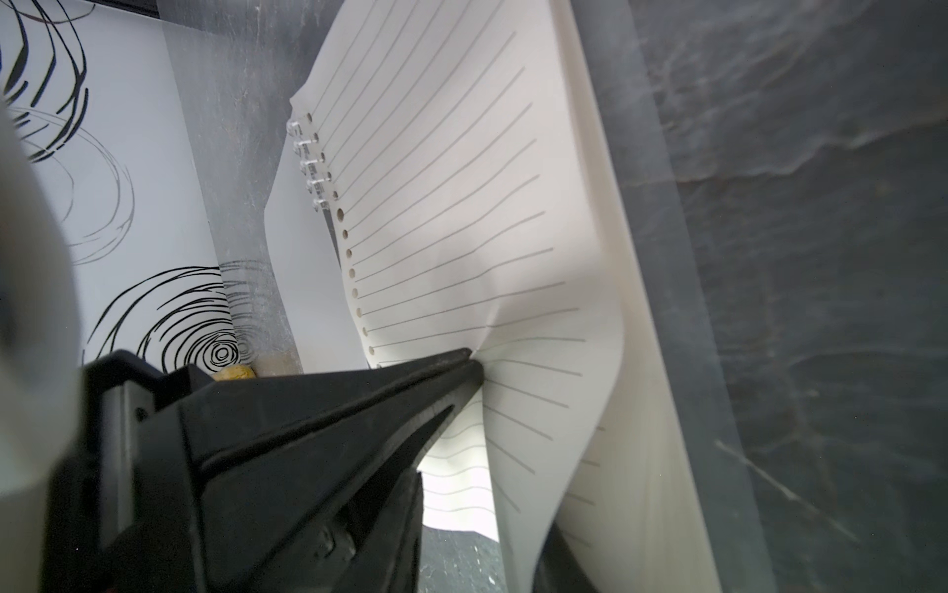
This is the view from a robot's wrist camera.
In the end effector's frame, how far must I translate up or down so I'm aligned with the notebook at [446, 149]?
up 7.9 cm
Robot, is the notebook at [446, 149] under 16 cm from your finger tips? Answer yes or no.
yes
